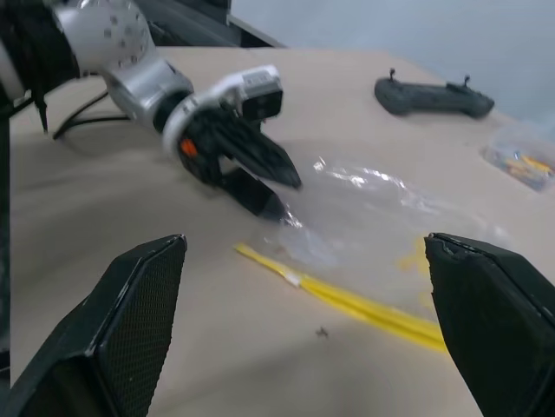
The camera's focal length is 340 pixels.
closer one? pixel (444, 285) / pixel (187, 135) Pixel (444, 285) is closest.
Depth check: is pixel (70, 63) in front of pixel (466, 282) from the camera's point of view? No.
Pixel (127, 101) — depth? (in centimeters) Somewhere near 30.6 centimeters.
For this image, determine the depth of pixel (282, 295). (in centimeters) That's 24.9 centimeters.
